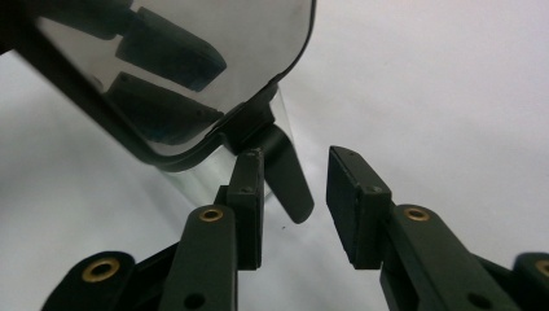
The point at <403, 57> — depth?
227 mm
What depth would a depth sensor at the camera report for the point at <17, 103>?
323 mm
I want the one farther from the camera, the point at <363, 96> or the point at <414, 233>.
The point at <363, 96>
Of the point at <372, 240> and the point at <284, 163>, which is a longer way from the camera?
The point at <284, 163>
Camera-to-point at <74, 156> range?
247 mm
